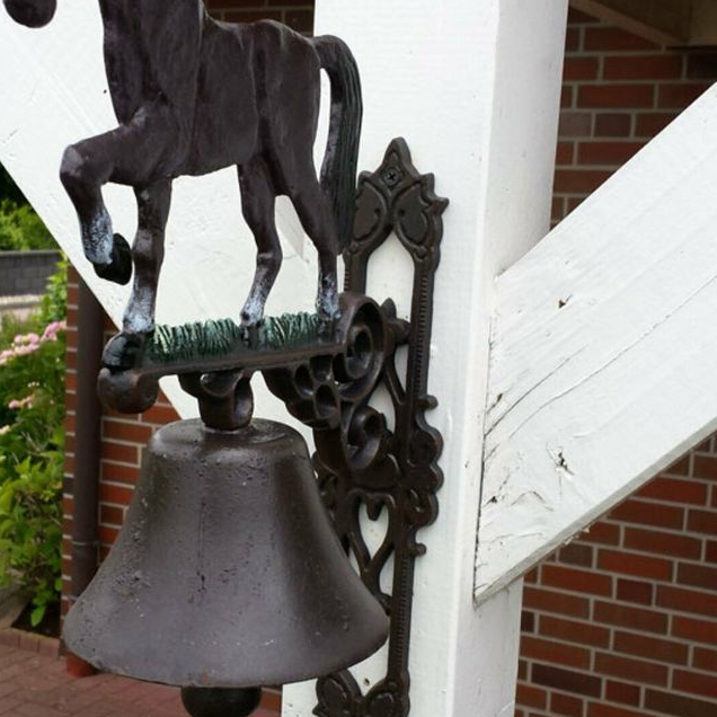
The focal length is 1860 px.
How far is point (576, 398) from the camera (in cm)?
67.6
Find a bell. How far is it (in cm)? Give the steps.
Position in the image: (226, 568)
Opposite edges: (70, 611), (336, 541)
Apparent size = √((336 − 70)² + (611 − 541)²) = 275 px
True size ≈ 9.4 cm
Distance from the camera = focal length × true size ÷ apparent size = 1860 × 9.4 ÷ 275 = 63.6 cm
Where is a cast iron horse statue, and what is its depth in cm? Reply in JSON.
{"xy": [169, 55], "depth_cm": 58.2}
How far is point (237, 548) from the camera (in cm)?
63.3
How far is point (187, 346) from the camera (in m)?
0.60
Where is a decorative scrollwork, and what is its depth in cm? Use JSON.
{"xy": [383, 451], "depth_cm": 70.4}
